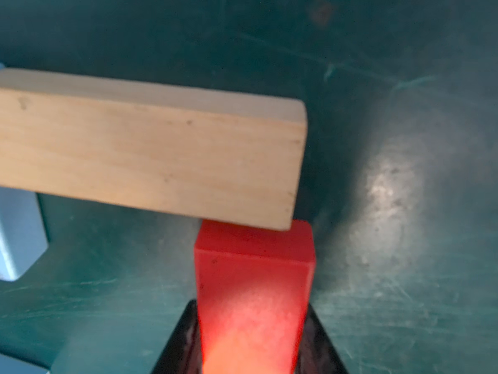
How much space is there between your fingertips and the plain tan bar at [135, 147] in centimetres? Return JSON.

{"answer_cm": 7.1}

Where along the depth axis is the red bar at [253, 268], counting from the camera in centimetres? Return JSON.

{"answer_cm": 6.6}

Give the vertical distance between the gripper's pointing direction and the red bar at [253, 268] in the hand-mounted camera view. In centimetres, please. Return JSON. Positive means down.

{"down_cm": -3.9}

